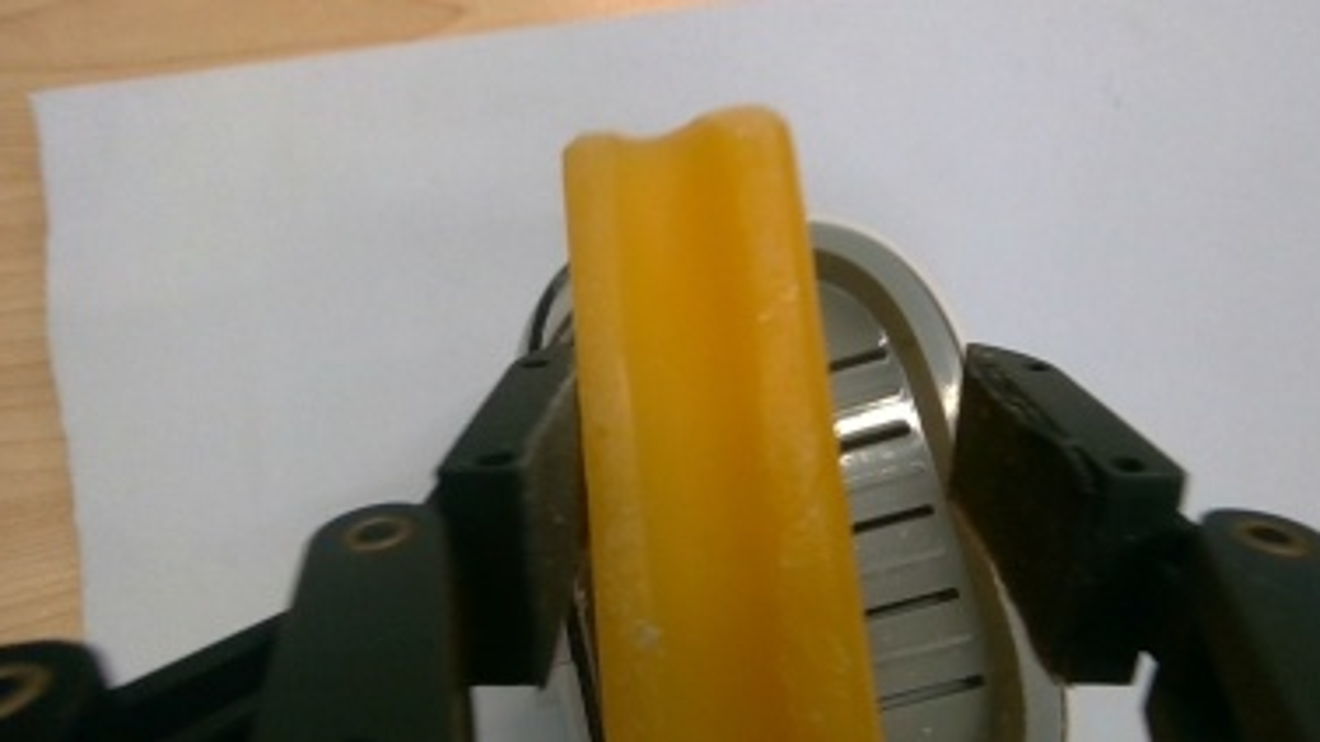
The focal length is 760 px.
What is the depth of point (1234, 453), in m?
0.208
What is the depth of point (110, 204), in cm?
18.2
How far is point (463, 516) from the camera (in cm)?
7.7
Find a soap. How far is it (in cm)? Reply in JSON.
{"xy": [737, 666], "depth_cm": 8.4}
